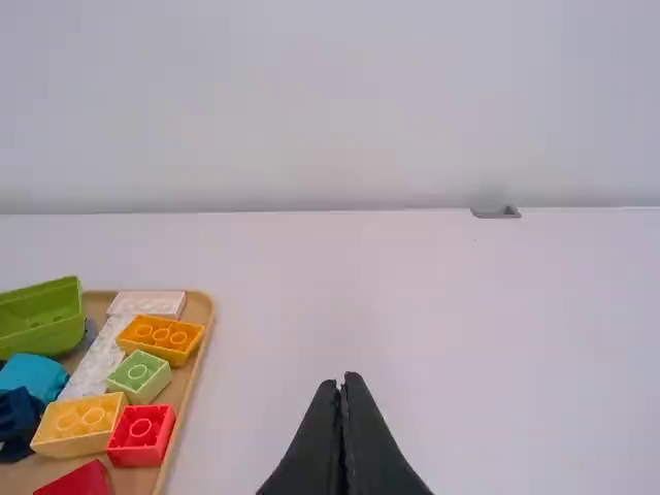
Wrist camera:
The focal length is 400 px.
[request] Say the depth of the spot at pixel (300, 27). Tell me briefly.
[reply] The spot at pixel (300, 27) sits 47 centimeters from the camera.
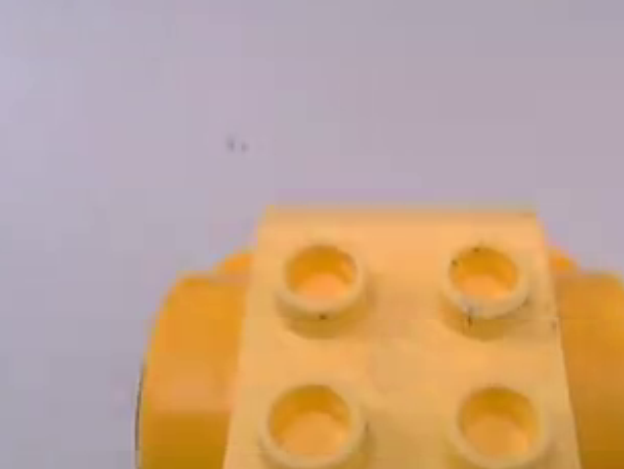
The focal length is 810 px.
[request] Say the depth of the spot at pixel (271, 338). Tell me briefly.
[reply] The spot at pixel (271, 338) sits 7 centimeters from the camera.
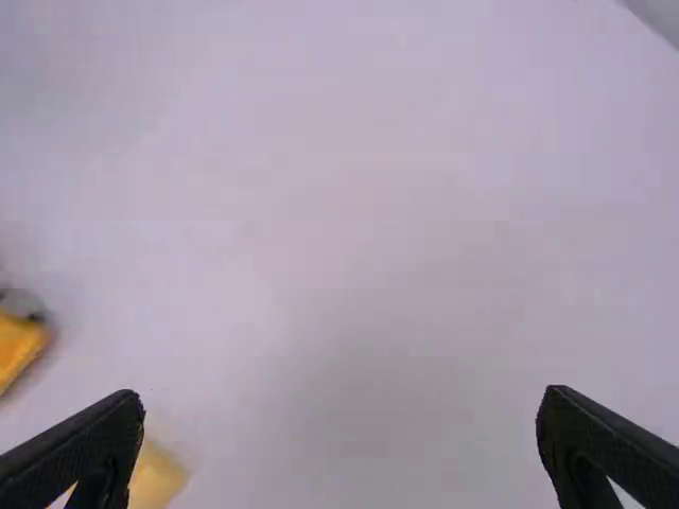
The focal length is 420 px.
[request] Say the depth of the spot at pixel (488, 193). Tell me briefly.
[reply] The spot at pixel (488, 193) sits 25 centimeters from the camera.
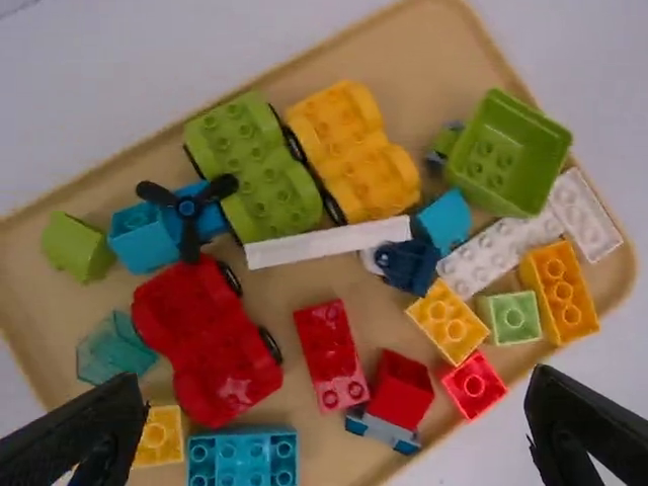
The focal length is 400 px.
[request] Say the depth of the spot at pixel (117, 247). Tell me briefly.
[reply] The spot at pixel (117, 247) sits 23 centimeters from the camera.
